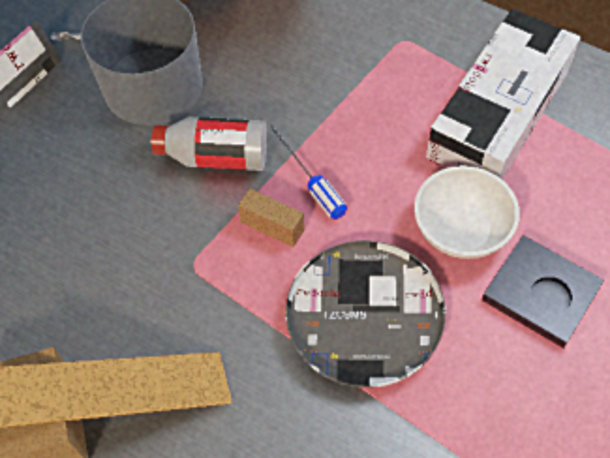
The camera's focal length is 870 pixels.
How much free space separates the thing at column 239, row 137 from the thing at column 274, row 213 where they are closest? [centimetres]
3.4

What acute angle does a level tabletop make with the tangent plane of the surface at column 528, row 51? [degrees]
0

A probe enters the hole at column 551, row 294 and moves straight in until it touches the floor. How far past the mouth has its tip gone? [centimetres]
0.8

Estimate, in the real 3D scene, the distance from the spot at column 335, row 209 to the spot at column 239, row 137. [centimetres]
11.8

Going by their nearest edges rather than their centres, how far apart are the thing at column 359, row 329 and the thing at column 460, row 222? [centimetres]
1.8

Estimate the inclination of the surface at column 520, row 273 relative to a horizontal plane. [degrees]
0

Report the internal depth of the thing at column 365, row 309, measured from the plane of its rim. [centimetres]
1.3

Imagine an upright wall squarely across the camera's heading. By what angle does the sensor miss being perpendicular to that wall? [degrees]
31

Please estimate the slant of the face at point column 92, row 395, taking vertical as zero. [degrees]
62

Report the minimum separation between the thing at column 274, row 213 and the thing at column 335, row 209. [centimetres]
2.6

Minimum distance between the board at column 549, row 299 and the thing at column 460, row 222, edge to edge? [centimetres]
1.3

